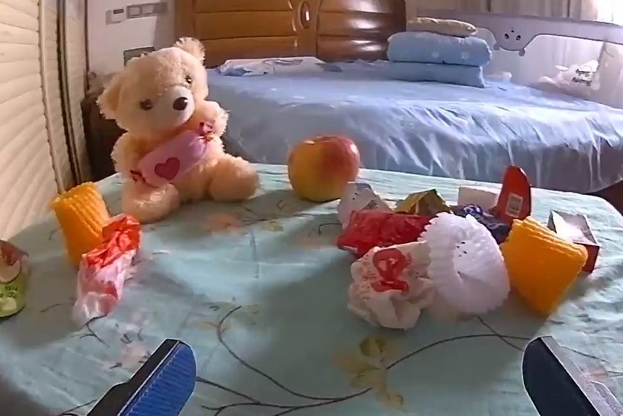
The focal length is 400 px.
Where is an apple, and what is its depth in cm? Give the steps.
Pixel: (323, 164)
Edge pixels: (288, 175), (360, 161)
Span in the image = √((360 − 288)² + (175 − 161)²) = 73 px
Actual span ≈ 9.1 cm
Distance from the camera = focal length × actual span ÷ span in the image = 400 × 9.1 ÷ 73 = 49.9 cm
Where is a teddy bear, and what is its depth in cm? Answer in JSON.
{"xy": [173, 158], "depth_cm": 41.8}
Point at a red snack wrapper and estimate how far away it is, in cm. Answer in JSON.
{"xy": [105, 266], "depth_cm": 28.5}
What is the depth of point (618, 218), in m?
0.485
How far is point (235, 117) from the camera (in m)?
1.114
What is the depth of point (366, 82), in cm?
168.0
